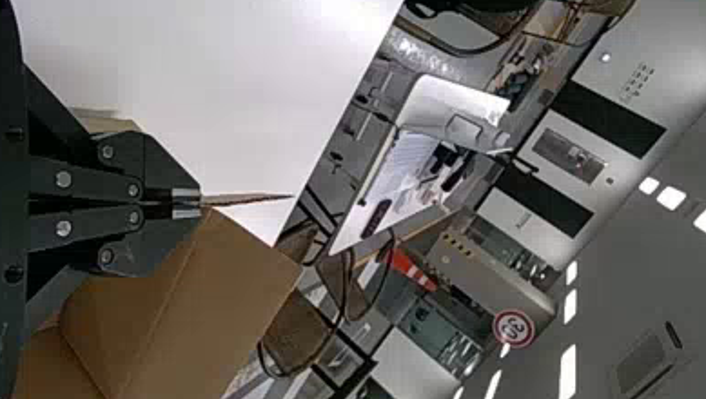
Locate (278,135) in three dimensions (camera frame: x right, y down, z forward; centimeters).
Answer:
(-8.9, -7.8, 47.5)

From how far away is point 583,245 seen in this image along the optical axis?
28.564ft

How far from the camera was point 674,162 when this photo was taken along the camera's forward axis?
702.9 cm

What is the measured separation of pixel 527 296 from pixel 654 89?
4790 millimetres

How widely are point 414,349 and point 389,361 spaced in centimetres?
69.0

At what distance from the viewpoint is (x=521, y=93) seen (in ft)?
16.015

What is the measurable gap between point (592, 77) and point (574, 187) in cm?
237.6

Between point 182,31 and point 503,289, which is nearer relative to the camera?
point 182,31

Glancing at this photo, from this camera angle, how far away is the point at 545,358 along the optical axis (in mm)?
5931

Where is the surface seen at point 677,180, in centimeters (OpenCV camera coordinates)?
(515.7, -30.4, 610.9)

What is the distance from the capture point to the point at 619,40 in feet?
25.386

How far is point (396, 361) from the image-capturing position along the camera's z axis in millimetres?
8537

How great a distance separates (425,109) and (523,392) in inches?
232.57

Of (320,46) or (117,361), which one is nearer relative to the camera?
(117,361)

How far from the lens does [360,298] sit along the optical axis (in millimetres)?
2176

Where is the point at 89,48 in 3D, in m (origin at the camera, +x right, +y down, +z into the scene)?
(-0.185, -0.107, 0.277)

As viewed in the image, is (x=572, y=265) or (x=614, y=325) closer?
(x=614, y=325)

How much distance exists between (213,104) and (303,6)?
132 millimetres

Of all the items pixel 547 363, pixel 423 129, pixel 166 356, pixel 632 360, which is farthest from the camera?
pixel 547 363

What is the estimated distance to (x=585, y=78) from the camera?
8211 millimetres

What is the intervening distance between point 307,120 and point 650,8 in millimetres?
9619

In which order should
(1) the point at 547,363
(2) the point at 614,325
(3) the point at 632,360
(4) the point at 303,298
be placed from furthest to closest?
(1) the point at 547,363 → (2) the point at 614,325 → (3) the point at 632,360 → (4) the point at 303,298

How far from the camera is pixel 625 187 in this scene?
815.1 cm
